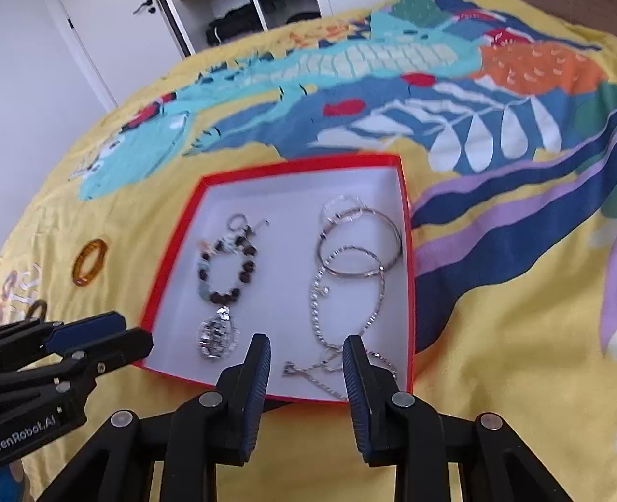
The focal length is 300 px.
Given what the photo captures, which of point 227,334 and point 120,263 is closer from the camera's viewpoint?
point 227,334

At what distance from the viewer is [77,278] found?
331mm

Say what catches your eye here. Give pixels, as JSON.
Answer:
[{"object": "silver chain", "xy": [329, 320]}]

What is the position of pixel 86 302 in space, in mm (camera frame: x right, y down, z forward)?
(-284, 62, 300)

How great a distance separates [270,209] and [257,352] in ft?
0.681

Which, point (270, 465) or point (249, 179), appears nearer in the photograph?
point (270, 465)

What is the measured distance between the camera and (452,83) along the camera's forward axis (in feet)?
1.209

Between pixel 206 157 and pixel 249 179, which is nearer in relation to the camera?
pixel 249 179

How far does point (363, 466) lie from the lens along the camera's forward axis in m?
0.142

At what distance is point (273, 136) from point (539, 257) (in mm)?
336

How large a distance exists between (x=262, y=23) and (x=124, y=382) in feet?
5.172

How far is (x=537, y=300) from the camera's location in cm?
16.3

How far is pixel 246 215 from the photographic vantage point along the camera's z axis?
0.980 ft

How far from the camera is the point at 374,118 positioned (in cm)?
32.0

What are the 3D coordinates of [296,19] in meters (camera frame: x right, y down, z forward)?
(-0.069, -1.440, 1.438)

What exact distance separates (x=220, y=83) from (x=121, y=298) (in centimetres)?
57.1

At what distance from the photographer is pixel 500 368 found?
0.482 ft

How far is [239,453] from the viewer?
0.061 meters
